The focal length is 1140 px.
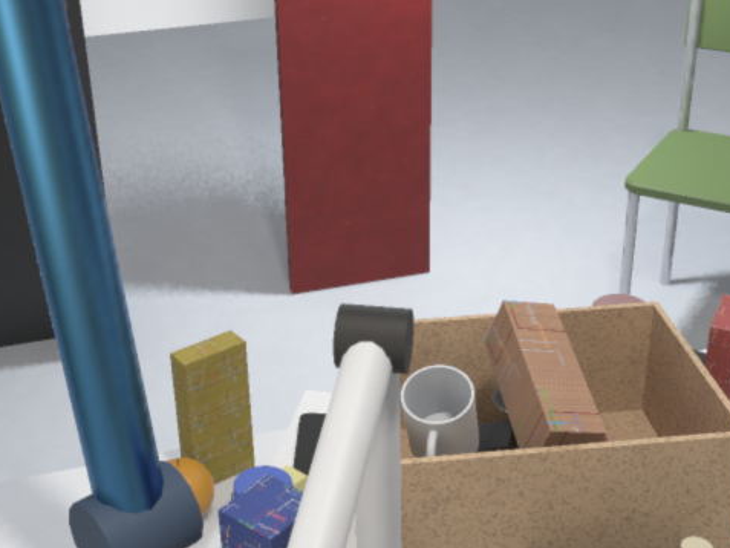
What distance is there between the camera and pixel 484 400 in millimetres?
1563

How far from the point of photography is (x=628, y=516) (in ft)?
4.275

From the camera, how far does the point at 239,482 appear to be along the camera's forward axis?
124.6 cm

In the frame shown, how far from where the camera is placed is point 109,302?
1084 mm

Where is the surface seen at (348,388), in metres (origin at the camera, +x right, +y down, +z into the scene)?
(-0.013, 0.086, 0.867)

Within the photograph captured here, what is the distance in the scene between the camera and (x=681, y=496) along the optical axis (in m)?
1.299

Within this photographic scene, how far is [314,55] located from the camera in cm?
291.5

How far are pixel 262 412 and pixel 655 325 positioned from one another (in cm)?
137.2

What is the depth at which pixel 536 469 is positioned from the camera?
4.120ft

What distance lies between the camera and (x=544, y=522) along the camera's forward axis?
50.89 inches

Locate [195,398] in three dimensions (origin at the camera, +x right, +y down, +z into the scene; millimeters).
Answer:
(-208, 153, 1398)

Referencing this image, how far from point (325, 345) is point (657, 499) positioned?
1737 millimetres

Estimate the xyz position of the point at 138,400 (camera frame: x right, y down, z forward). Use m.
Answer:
(-0.225, 0.125, 1.133)

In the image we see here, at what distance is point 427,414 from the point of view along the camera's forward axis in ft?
4.598
